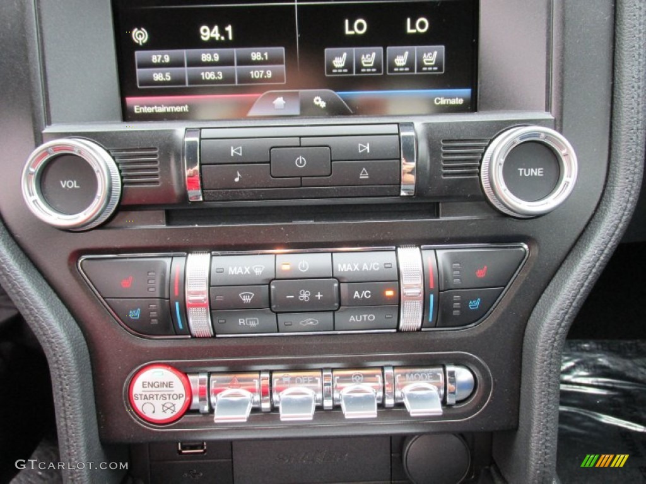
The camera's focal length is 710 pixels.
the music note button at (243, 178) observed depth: 33.2 cm
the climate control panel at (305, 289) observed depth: 34.1 cm
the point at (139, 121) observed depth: 34.7 cm
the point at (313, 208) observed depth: 34.9 cm
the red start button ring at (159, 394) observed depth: 35.5 cm
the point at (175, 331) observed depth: 34.8 cm
